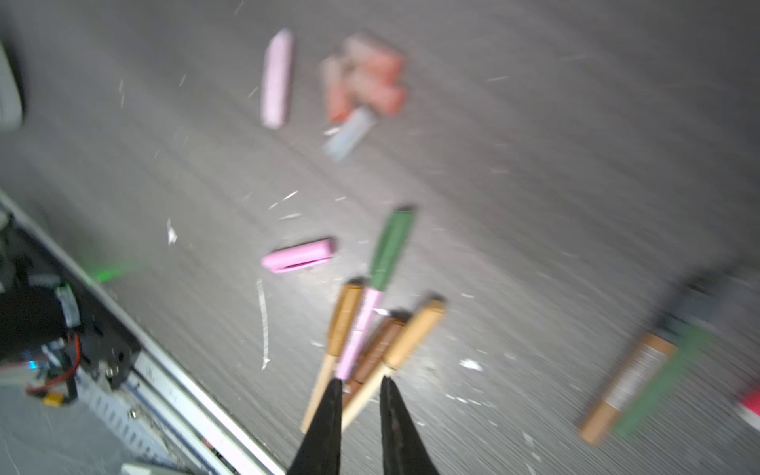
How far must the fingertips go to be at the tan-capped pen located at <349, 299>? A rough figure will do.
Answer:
about 11 centimetres
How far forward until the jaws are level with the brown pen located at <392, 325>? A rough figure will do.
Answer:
about 9 centimetres
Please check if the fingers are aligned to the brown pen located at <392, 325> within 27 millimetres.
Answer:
no
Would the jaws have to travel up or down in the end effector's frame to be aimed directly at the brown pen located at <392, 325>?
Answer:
down
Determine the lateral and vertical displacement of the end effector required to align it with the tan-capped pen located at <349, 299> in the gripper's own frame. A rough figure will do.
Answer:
left: 1 centimetre, down: 4 centimetres
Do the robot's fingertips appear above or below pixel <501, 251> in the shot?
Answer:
below
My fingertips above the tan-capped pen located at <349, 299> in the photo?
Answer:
no
